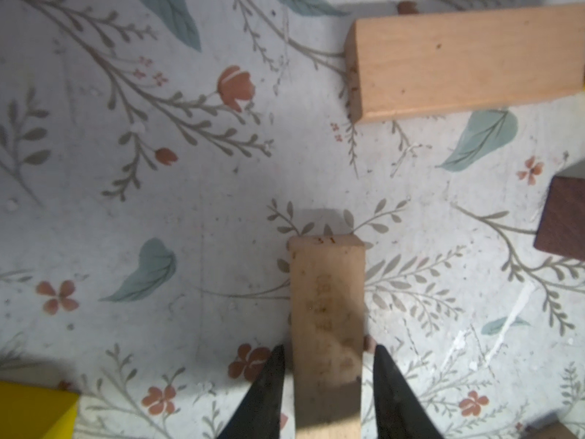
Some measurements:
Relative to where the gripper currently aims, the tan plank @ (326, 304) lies 0.0 in to the right and 1.1 in up.
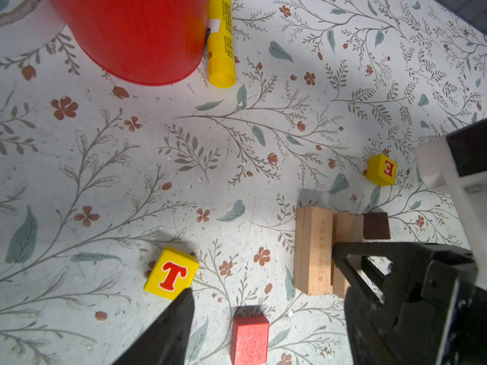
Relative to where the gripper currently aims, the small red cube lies 0.6 in to the left and 4.0 in down.
